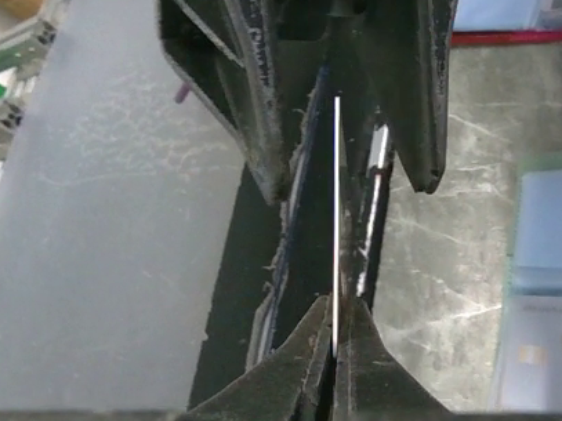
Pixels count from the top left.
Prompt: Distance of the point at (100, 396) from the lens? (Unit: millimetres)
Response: 442

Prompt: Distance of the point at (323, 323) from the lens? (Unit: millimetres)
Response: 122

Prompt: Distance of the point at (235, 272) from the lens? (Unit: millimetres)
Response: 408

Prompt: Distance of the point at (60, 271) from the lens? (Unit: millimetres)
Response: 548

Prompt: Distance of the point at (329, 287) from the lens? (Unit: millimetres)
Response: 358

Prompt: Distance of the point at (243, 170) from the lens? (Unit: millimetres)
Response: 448

